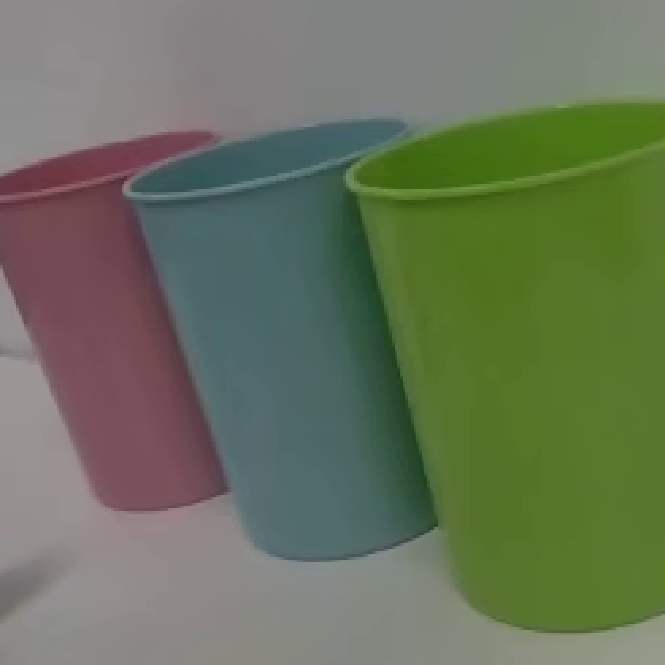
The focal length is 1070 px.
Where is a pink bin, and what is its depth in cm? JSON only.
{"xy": [71, 250], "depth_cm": 63.9}
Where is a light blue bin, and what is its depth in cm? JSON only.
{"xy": [268, 285], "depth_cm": 54.0}
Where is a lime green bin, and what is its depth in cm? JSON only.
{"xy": [550, 320], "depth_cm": 44.5}
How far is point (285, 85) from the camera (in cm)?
68.9
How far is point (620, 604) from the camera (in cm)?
50.9
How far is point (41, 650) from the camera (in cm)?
59.0
